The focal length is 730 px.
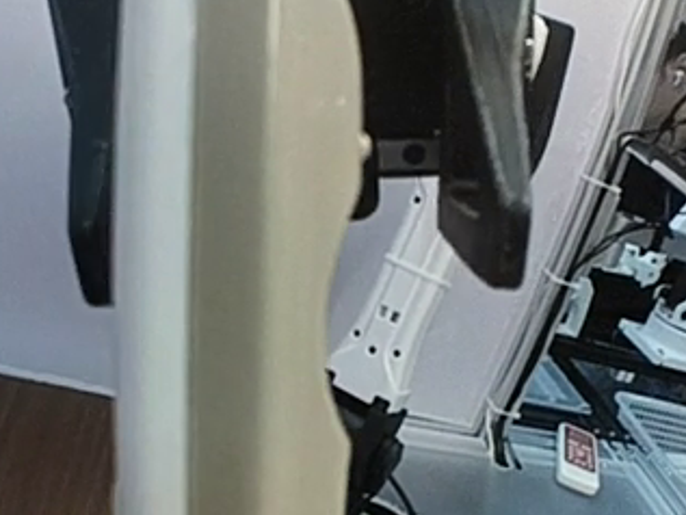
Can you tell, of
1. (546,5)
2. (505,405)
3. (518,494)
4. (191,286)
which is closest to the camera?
(191,286)

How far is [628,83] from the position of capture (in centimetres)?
71.8

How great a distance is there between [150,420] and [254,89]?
27mm

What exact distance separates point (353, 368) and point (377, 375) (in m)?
0.02

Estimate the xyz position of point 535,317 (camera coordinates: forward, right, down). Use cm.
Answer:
(80.8, 21.9, 6.5)

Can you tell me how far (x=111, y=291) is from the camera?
10.0cm

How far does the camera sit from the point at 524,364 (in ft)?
2.69

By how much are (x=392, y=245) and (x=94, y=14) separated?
420 millimetres

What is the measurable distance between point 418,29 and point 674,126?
663 millimetres

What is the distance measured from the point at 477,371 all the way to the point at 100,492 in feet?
1.49

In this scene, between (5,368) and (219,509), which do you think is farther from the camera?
(5,368)

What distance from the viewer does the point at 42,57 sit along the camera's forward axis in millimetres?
623

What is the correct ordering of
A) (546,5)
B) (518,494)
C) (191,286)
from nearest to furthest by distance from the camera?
(191,286), (546,5), (518,494)

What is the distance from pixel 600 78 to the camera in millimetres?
725

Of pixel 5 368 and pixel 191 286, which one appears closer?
pixel 191 286

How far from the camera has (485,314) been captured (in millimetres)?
809

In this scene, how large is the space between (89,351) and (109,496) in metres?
0.20

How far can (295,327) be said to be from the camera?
0.191ft

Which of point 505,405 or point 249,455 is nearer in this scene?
point 249,455

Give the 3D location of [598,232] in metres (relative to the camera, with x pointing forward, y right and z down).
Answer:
(0.773, 0.282, -0.030)

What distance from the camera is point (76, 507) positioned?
1.752 feet

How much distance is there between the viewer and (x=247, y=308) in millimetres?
54

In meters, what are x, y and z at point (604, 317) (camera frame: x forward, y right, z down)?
(1.415, 0.533, 0.112)
